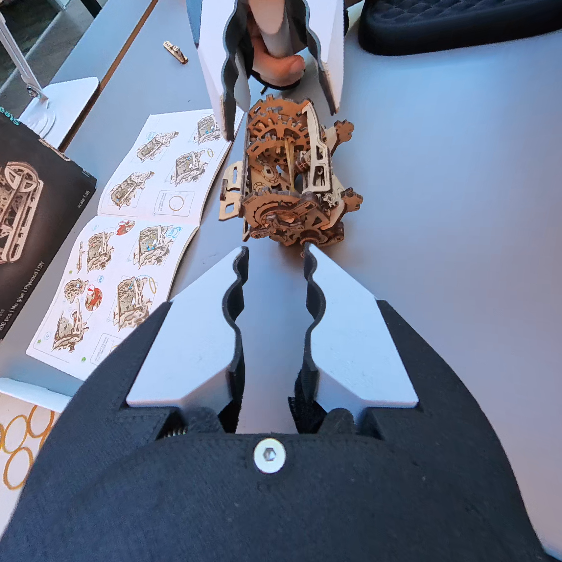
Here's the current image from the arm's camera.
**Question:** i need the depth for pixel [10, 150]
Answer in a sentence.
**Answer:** Relative to the camera, pixel [10, 150] sits at a depth of 0.236 meters.

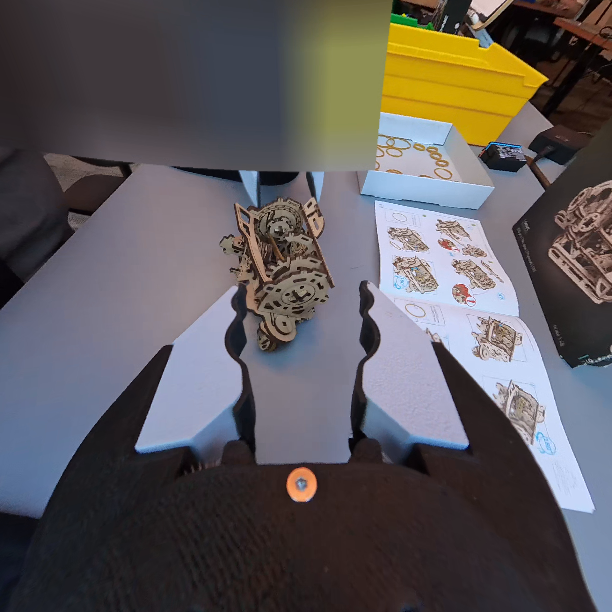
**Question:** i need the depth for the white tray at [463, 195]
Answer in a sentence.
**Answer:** Relative to the camera, the white tray at [463, 195] sits at a depth of 0.336 meters.

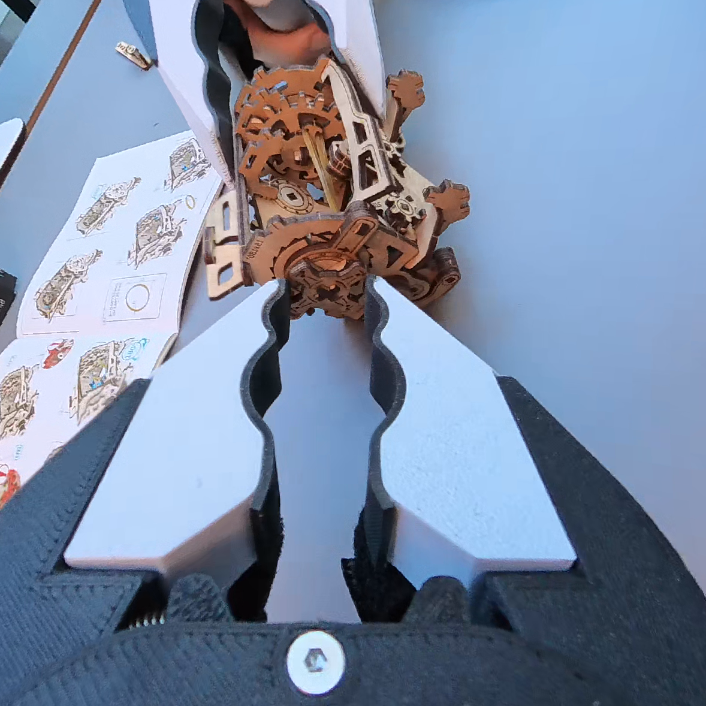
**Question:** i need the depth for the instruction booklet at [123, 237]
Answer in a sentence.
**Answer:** Relative to the camera, the instruction booklet at [123, 237] sits at a depth of 0.288 meters.

